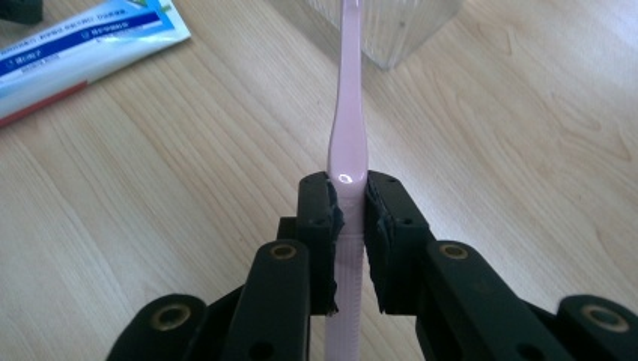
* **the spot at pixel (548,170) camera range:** 206 mm.
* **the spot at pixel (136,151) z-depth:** 222 mm.
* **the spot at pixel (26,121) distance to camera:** 232 mm.
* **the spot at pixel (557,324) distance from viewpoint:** 59 mm.
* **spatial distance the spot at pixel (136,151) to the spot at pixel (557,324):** 239 mm.
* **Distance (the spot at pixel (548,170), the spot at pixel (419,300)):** 181 mm.
